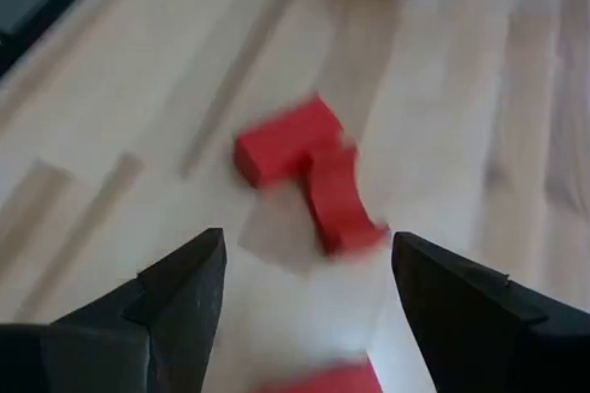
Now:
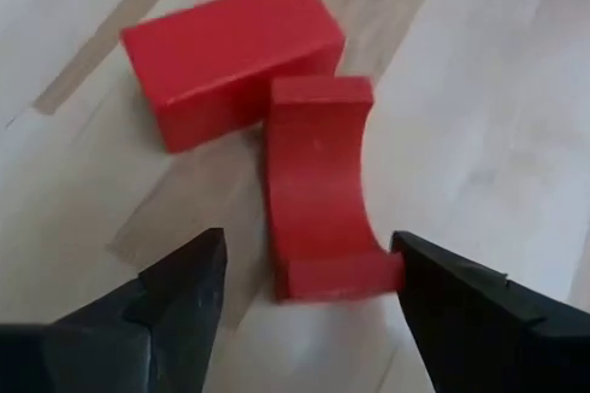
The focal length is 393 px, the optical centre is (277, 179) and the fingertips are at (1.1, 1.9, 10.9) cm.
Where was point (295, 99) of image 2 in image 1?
[320, 156]
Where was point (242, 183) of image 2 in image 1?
[298, 205]
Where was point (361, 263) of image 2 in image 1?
[371, 232]
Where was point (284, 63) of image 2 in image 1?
[314, 141]
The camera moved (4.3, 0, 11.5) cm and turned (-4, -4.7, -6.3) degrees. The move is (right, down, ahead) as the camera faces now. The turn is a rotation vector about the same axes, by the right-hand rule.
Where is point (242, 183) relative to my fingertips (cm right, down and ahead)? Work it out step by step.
Match in image 1: (298, 205)
Lens distortion: small
Corrected for the turn = (298, 205) rotated by (4, 4.7, 6.3) degrees = (329, 182)
Disparity in x = 329 - 242 = 87 px
Pixels from centre = 329 - 277 = 52 px
Depth = (focal length * move right - pixels from centre * move ahead) / disparity = (393 * 4.3 - 52 * 11.5) / 87 = (1689.9 - 598) / 87 = 1091.9 / 87 = 12.6 cm
Right of the camera = (x - centre x) * depth / focal length = (242 - 277) * 12.6 / 393 = -1.1 cm
Down from the camera = (y - centre y) * depth / focal length = (183 - 179) * 12.6 / 393 = 0.1 cm
From the fingertips = (right, down, depth) - fingertips = (-1.1, 0.1, 12.6) - (1.1, 1.9, 10.9) = (-2.2, -1.8, 1.7) cm
Between the fingers? no
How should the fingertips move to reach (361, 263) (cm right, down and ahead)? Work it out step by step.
Match in image 1: (371, 232)
Lens distortion: small
Corrected for the turn = (371, 232) rotated by (4, 4.7, 6.3) degrees = (400, 217)
Disparity in y = 217 - 263 = -46 px
Pixels from centre = 217 - 179 = 38 px
Depth = (focal length * move down - pixels from centre * move ahead) / disparity = (393 * 0 - 38 * 11.5) / (-46) = (0 - 437) / (-46) = -437 / (-46) = 9.5 cm
Right of the camera = (x - centre x) * depth / focal length = (361 - 277) * 9.5 / 393 = 2.0 cm
Down from the camera = (y - centre y) * depth / focal length = (263 - 179) * 9.5 / 393 = 2.0 cm
From the fingertips = (right, down, depth) - fingertips = (2.0, 2.0, 9.5) - (1.1, 1.9, 10.9) = (0.9, 0.1, -1.4) cm
Between the fingers? yes
